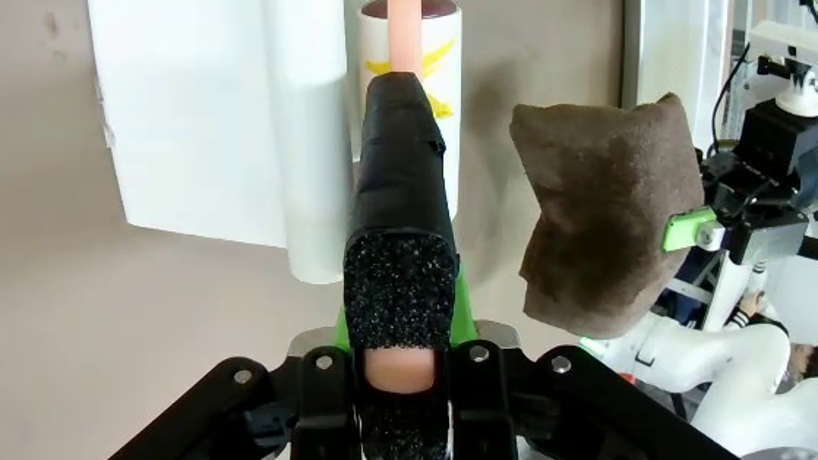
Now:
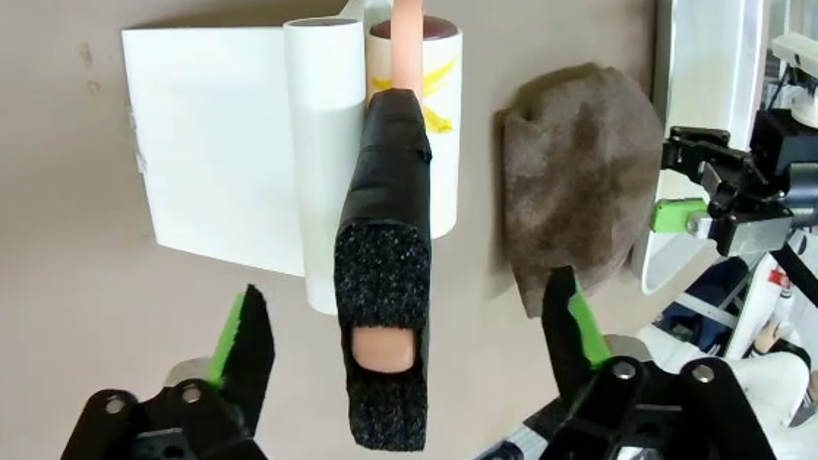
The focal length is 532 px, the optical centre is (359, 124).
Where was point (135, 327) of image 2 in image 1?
[109, 315]
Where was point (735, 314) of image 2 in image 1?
[709, 290]
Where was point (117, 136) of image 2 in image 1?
[84, 111]
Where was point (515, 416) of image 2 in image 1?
hidden
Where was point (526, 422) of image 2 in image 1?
hidden
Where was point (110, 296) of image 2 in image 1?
[81, 283]
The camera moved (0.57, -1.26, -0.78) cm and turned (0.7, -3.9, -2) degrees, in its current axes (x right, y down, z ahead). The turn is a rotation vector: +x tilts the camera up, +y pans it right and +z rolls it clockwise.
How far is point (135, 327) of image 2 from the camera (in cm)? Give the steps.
In image 1: (109, 315)
Lens distortion: too large to triangulate
Depth ≈ 24.4 cm
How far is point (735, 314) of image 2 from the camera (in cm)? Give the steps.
In image 1: (709, 290)
Lens distortion: too large to triangulate
Depth ≈ 166.6 cm
